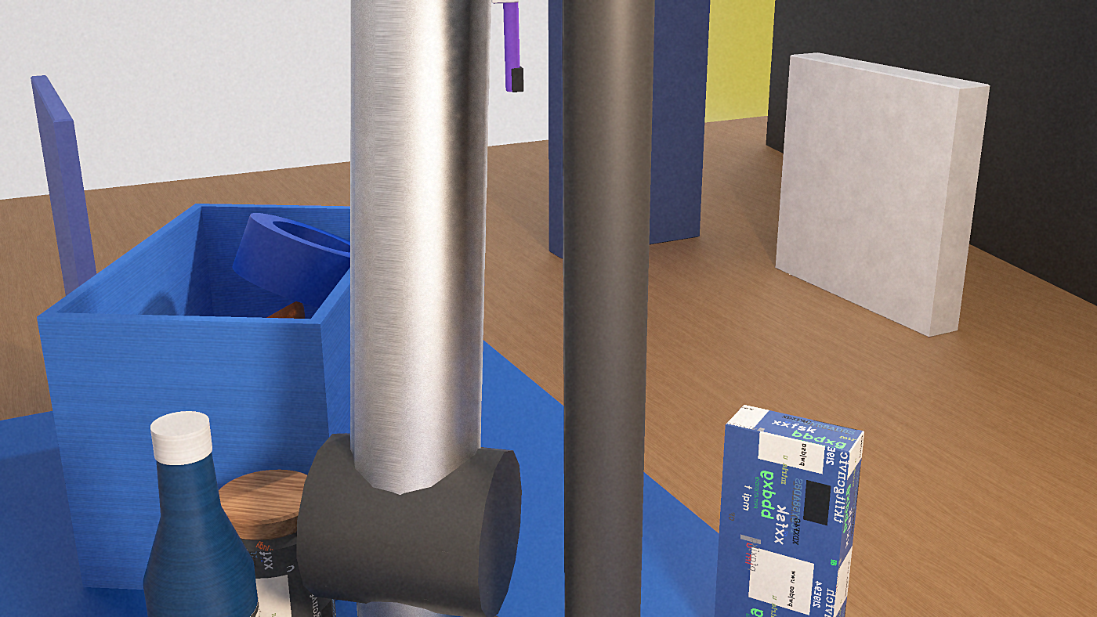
1. What's the camera's distance to the spot at column 911, row 495, in centimeters? Format: JSON
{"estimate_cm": 245.3}
2. Tell me the distance between the spot at column 30, row 532 and the spot at column 211, row 581. (Unit: centimeters) Format: JSON
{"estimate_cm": 40.9}
3. For the log: distance between the spot at column 1058, row 389 and the spot at column 199, row 345, in centimeters? Format: JSON
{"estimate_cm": 269.5}
